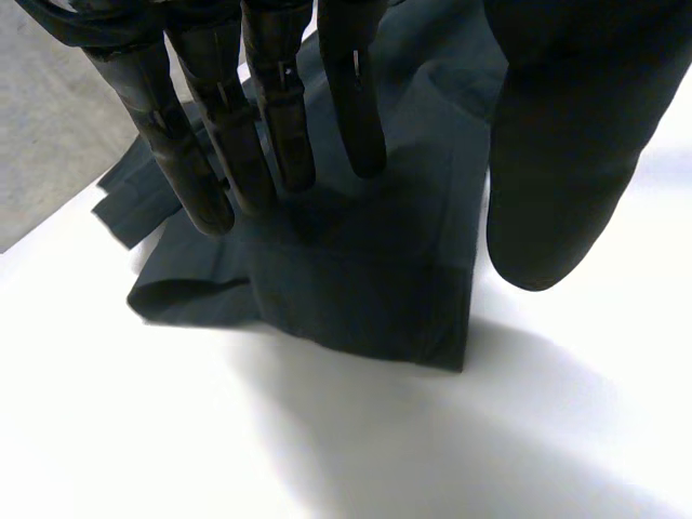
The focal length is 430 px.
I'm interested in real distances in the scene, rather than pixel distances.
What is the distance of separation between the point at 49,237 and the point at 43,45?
0.293 metres

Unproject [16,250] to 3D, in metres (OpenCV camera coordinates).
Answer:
(-0.449, -0.018, 0.572)

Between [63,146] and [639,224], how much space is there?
2.380 feet

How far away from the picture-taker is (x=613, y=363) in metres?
0.216

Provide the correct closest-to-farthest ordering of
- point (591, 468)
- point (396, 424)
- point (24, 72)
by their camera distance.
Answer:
point (591, 468)
point (396, 424)
point (24, 72)

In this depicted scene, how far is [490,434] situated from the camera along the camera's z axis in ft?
0.679

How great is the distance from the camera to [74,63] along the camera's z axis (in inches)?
24.36

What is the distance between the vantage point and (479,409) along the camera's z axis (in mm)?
216

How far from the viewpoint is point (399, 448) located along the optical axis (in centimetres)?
21.2

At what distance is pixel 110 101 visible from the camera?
66.0 centimetres

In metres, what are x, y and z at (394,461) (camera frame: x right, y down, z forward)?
(0.023, 0.098, 0.208)

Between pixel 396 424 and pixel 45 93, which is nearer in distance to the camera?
pixel 396 424

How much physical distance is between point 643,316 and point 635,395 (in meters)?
0.048

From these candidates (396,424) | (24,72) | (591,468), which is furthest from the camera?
(24,72)

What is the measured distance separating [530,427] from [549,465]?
18mm

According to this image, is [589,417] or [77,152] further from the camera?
[77,152]

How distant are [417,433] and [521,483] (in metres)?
0.051

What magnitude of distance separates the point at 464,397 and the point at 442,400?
1.1 cm

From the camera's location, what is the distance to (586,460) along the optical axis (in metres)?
0.190

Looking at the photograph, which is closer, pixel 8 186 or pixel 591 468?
pixel 591 468

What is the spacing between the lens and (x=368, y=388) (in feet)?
0.776

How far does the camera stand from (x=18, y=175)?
0.601m

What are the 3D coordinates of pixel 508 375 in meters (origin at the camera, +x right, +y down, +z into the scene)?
(0.086, 0.060, 0.224)
